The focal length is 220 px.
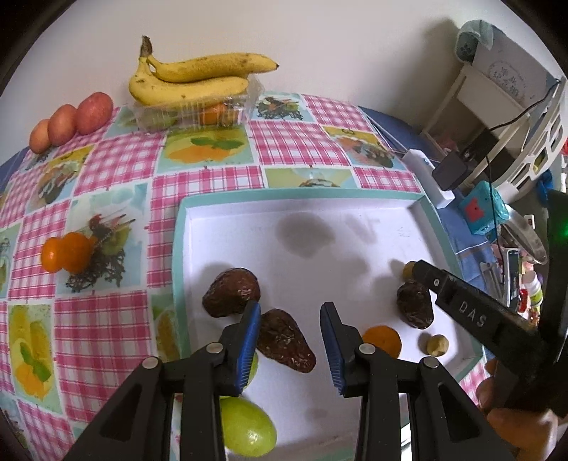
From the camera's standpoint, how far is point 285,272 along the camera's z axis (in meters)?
0.184

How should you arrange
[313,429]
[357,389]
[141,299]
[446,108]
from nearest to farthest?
[357,389]
[313,429]
[141,299]
[446,108]

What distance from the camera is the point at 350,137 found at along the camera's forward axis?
1.106ft

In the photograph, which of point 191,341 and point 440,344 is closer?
point 191,341

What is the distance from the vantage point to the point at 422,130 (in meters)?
0.489

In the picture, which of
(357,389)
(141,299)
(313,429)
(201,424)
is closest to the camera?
(201,424)

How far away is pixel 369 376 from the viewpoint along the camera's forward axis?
0.055 metres

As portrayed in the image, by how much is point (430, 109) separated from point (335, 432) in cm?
73.4

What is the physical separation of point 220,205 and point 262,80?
12.70 inches

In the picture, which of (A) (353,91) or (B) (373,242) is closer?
(B) (373,242)

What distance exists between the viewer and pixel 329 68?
35.6 cm

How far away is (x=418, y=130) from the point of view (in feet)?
1.607

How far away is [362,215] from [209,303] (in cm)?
18.5

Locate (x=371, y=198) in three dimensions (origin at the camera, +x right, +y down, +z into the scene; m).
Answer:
(0.100, -0.038, 0.235)

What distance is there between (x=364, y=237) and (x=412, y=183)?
160 mm

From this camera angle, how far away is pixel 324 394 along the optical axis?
0.134 m

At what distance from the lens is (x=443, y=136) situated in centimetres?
46.3

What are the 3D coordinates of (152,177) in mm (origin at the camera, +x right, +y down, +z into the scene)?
(-145, -62, 205)

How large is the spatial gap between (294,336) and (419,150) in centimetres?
38.9

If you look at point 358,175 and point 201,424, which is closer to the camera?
point 201,424

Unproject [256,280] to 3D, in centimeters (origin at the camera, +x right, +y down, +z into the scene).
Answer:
(-2.0, 3.5, 15.0)

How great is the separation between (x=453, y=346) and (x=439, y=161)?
1.410 ft

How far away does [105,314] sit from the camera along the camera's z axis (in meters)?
0.130
